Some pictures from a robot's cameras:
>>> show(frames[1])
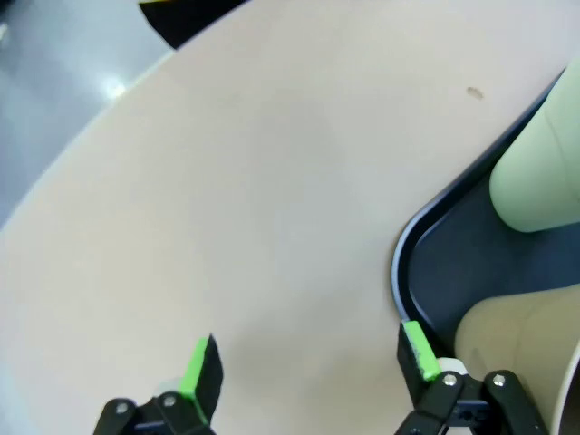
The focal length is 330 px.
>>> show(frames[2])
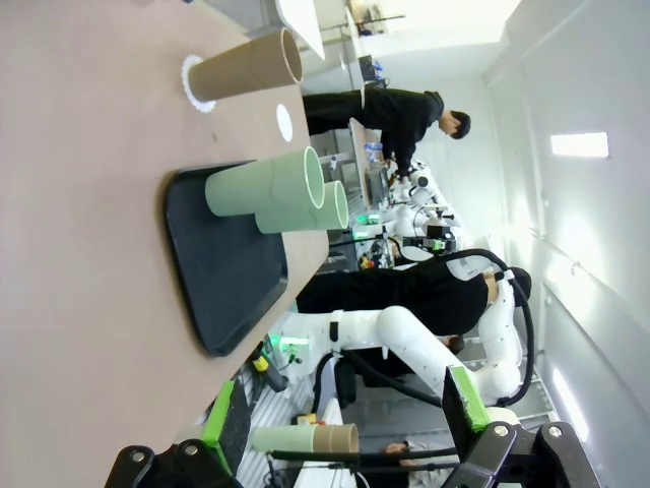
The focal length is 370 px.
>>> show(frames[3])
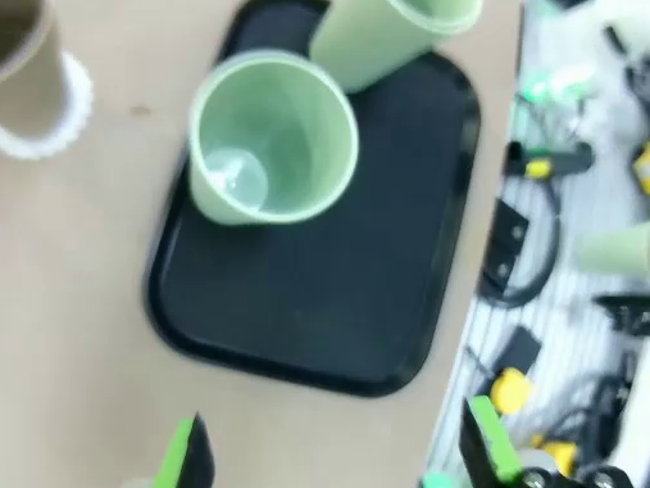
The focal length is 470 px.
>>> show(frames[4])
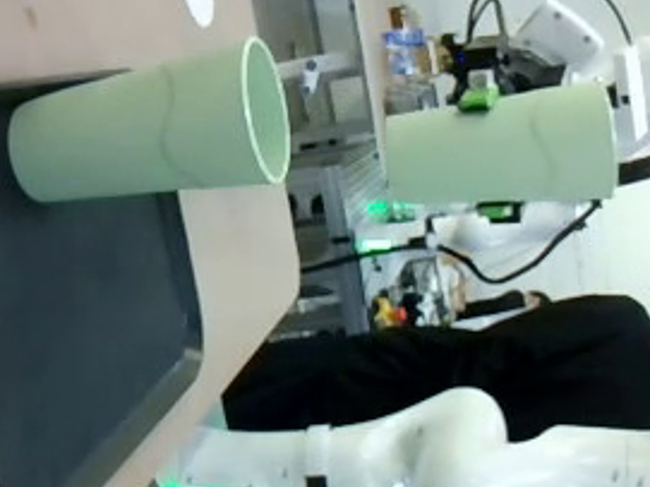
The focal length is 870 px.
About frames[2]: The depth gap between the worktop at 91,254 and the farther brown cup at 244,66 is 151 mm.
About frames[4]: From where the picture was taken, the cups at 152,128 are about 481 mm away.
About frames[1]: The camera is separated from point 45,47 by 1678 mm.
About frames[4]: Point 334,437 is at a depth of 1020 mm.
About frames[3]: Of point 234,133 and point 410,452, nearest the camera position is point 234,133.
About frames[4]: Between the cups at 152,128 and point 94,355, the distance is 190 mm.
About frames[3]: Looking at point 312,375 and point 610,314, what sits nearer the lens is point 312,375.
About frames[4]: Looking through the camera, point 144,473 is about 638 mm away.
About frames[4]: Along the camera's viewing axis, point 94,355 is 590 mm out.
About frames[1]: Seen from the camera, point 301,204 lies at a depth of 254 mm.
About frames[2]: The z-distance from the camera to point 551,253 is 3374 mm.
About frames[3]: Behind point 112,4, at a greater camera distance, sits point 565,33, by 280 mm.
